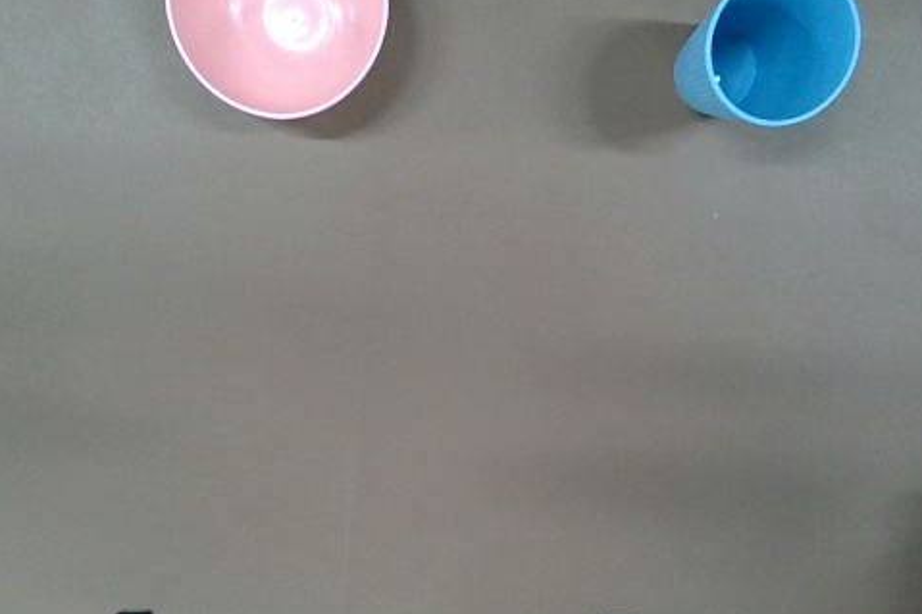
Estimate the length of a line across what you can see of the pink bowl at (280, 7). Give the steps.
Real size: about 13.4 cm
Edge pixels: (168, 7), (387, 7)
Size in the image = 387 - 168 = 219 px
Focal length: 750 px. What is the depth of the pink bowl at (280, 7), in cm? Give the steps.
Distance = focal length * real size / size in the image = 750 * 13.4 / 219 = 45.9 cm
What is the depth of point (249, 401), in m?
0.56
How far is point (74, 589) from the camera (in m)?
0.61
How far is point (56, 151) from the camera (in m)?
0.52
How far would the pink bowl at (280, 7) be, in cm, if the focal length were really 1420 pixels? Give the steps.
Distance = focal length * real size / size in the image = 1420 * 13.4 / 219 = 86.9 cm
